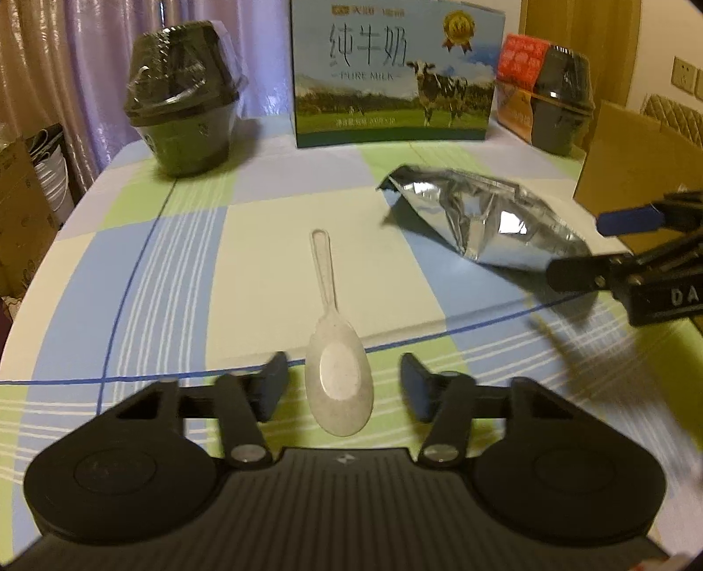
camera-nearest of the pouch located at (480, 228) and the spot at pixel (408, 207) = The pouch located at (480, 228)
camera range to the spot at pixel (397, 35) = 0.295 m
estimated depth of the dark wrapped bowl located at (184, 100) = 0.249 m
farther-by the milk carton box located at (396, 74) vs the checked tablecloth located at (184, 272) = 0.107 m
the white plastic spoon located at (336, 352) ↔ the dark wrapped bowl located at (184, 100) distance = 0.270 m
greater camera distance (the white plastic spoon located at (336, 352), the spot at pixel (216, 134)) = The spot at pixel (216, 134)
